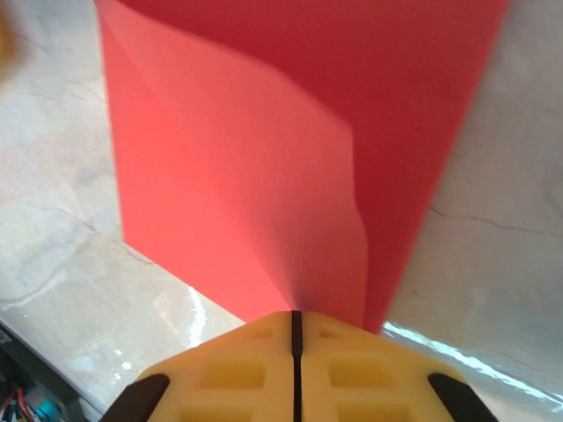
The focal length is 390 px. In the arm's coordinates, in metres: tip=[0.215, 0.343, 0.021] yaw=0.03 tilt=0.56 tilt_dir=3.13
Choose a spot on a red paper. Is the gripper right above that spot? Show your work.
Red paper: pixel (292, 83)
Going straight down, the gripper lands at: (319, 304)
Error right in the picture ≈ -0.004 m
Error up in the picture ≈ 0.057 m
Picture right, in the arm's axes = (cos(yaw), sin(yaw)) = (cos(0.03), sin(0.03)) = (1.000, 0.030)
Picture up, in the arm's axes = (-sin(yaw), cos(yaw)) = (-0.030, 1.000)
Move = error right · picture right + error up · picture up = -0.004 · (1.000, 0.030) + 0.057 · (-0.030, 1.000) = (-0.006, 0.057) m
New position = tip + move = (0.215, 0.343) + (-0.006, 0.057) = (0.209, 0.400) m
Length of the move = √((-0.006)² + 0.057²) = 0.057 m
Lined up (within 0.02 m)? 0.057 ≥ 0.02, so no
